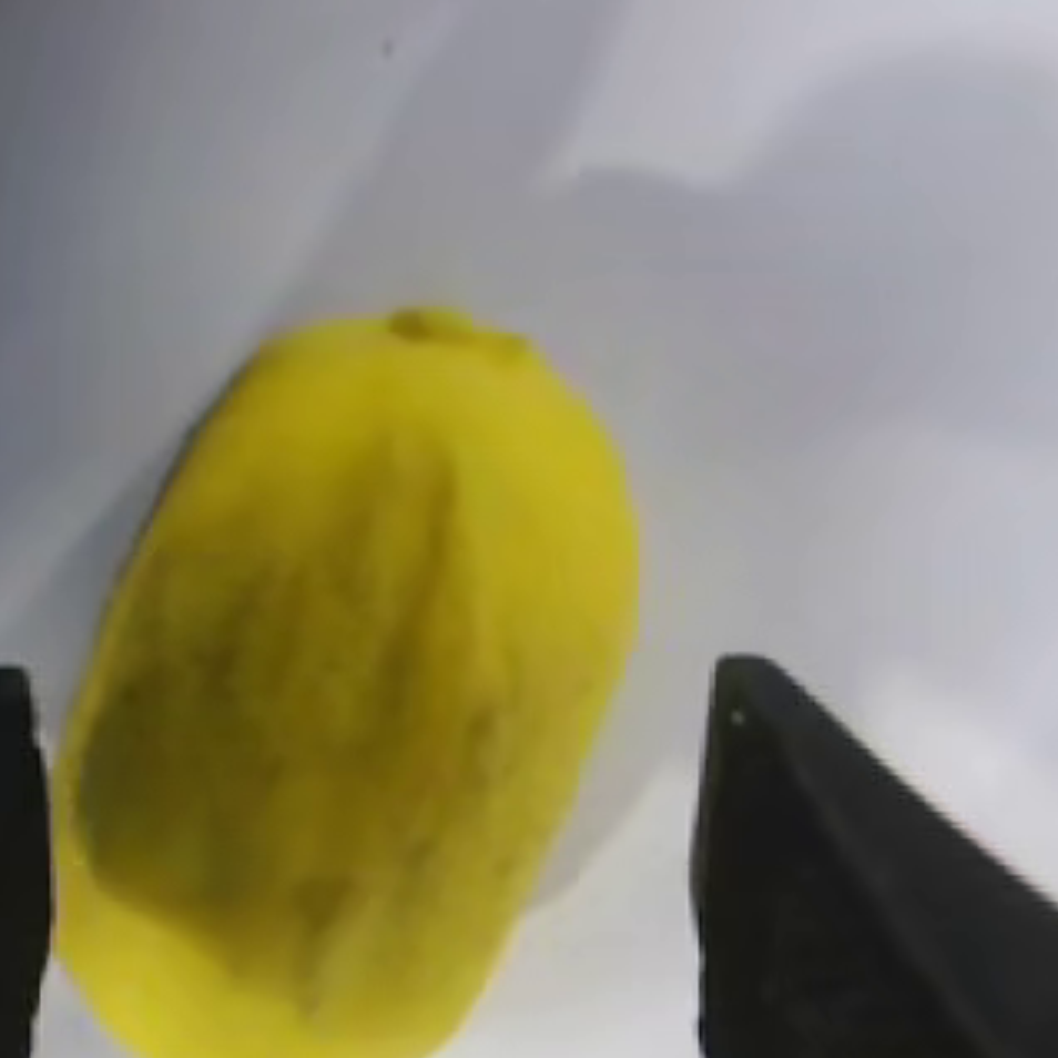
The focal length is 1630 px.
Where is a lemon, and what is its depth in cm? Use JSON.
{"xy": [357, 690], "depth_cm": 11.9}
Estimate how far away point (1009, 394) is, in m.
0.154
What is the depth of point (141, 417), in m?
0.176
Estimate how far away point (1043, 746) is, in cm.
14.7
